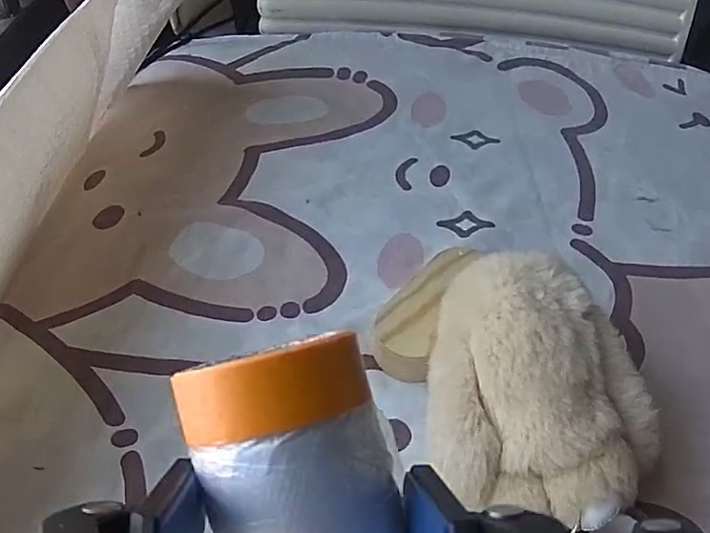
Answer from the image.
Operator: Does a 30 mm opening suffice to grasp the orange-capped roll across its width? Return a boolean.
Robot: true
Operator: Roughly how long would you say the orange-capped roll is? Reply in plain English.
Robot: It measures roughly 39 mm.
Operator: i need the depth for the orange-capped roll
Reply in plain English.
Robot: About 138 mm.
